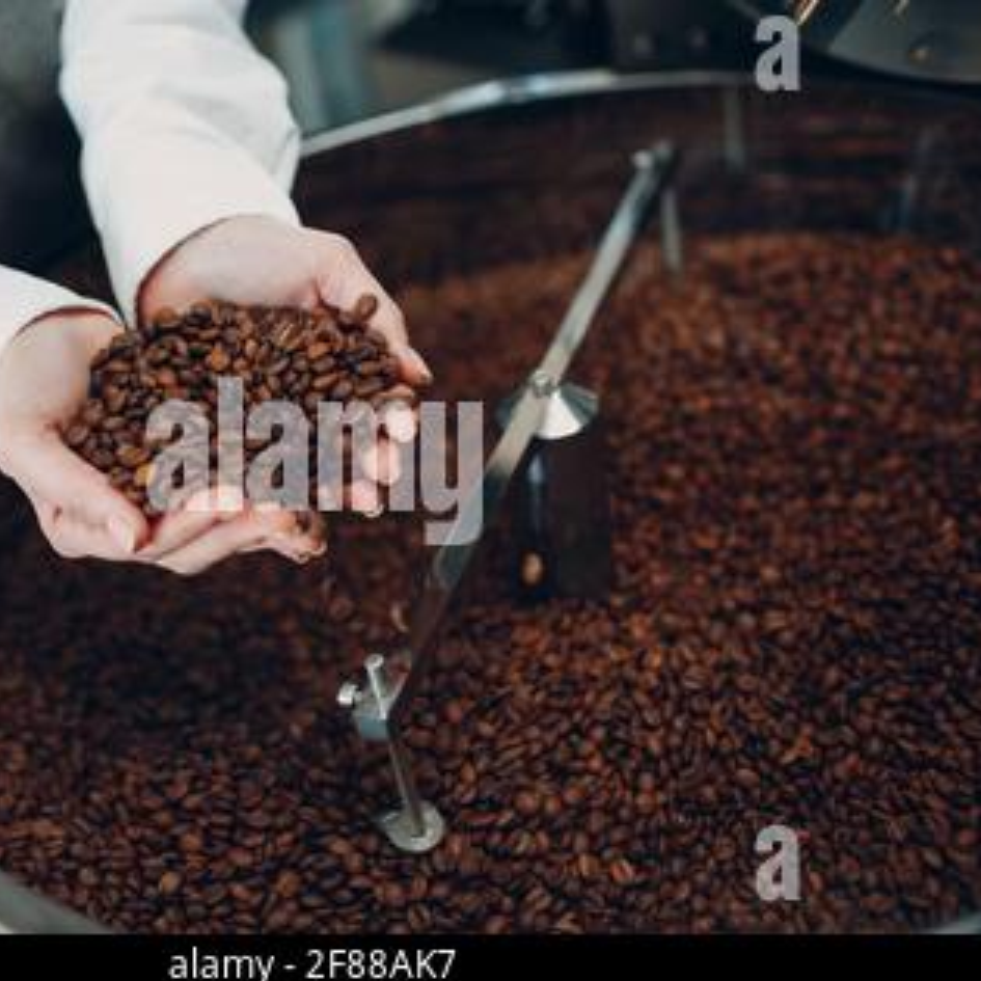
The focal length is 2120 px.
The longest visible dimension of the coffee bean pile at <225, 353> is 14.7 cm.
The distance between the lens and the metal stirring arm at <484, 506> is 98.9 cm.
